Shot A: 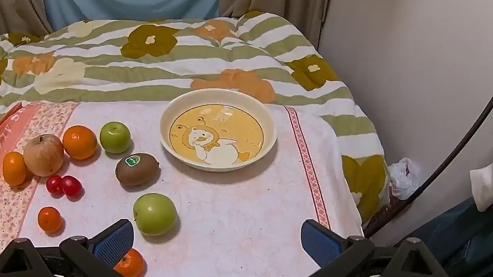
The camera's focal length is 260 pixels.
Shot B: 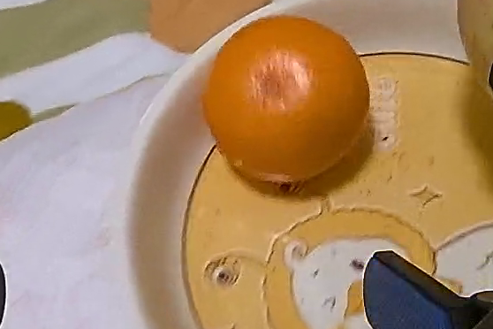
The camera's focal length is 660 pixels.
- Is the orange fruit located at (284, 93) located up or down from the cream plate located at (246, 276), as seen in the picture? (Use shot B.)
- Up.
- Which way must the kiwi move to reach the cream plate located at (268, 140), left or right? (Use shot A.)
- Right.
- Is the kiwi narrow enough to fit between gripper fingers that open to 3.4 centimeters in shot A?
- No.
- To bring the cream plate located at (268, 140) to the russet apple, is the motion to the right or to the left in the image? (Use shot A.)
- Left.
